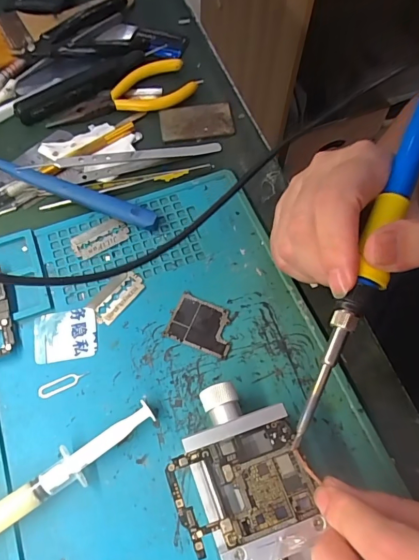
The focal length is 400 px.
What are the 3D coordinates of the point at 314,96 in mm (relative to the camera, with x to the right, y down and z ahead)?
(301, -524, 1259)

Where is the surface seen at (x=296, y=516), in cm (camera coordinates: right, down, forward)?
(4.2, 11.3, 18.5)

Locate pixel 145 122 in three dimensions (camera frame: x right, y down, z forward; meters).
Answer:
(-0.055, -0.132, 0.358)

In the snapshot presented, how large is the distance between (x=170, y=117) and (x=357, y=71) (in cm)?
109.5

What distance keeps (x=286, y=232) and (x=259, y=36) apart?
83.7 cm

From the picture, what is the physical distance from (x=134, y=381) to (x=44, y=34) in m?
0.339

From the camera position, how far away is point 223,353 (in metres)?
0.256

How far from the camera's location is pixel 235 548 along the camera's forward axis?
0.177m

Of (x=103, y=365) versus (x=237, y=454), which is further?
(x=103, y=365)

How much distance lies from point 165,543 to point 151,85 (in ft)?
1.167

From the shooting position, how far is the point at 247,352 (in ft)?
0.842

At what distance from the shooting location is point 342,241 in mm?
201

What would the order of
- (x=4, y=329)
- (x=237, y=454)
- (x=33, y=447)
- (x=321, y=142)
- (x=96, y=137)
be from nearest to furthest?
(x=237, y=454) < (x=33, y=447) < (x=4, y=329) < (x=96, y=137) < (x=321, y=142)

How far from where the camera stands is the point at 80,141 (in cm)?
34.1

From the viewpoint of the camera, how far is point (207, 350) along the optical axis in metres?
0.256

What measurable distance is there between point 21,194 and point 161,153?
0.114m

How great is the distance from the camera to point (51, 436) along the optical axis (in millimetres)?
228

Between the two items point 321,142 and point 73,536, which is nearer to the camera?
point 73,536

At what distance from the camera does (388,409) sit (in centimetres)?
24.5

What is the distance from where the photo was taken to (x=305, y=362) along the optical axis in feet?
0.834

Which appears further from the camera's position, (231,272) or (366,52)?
(366,52)

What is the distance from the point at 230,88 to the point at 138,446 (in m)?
0.311

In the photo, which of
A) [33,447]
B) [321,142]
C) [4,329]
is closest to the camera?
[33,447]
